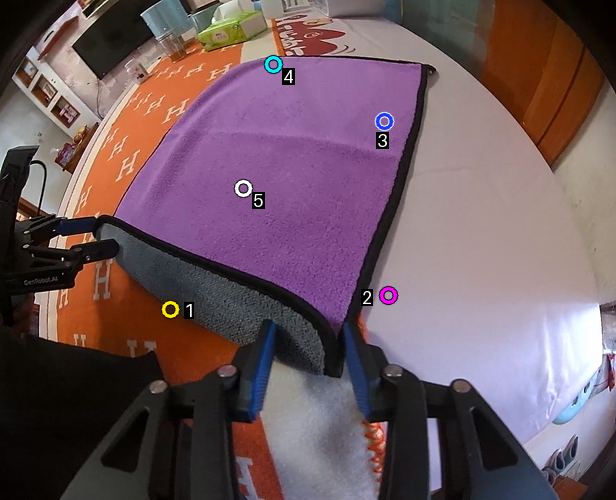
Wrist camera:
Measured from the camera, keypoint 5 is 17 centimeters away.
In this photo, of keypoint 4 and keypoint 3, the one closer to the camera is keypoint 3.
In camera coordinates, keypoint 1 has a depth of 16 centimeters.
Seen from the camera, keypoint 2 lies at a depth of 13 centimeters.
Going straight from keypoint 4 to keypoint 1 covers 33 centimeters.
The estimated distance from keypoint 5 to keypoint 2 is 13 centimeters.
